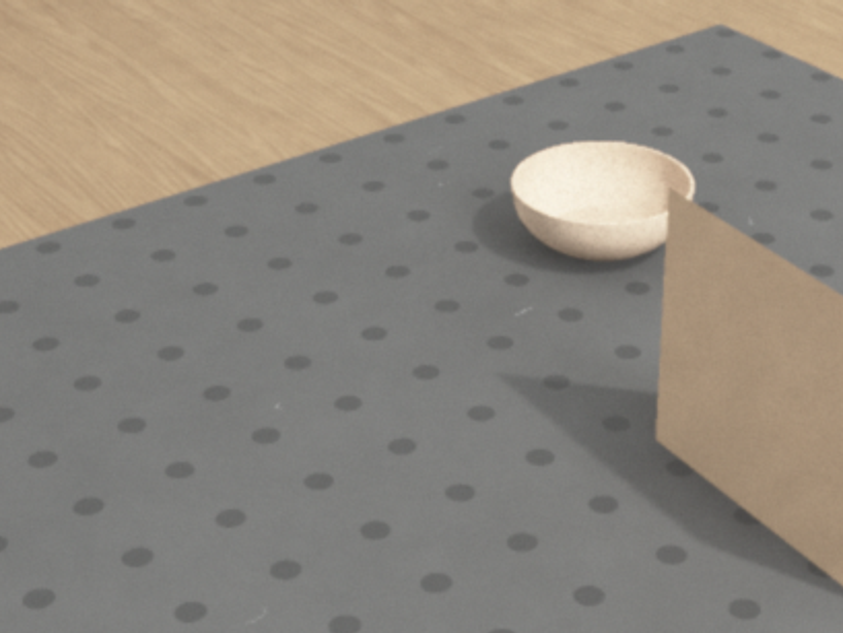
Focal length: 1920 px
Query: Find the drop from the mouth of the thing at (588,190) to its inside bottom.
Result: 34 millimetres.
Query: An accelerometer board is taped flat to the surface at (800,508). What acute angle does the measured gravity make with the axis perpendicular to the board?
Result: 90°.
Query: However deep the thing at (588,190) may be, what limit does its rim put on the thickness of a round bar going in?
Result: 103 millimetres.
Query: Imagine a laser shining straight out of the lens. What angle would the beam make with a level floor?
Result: 31°.
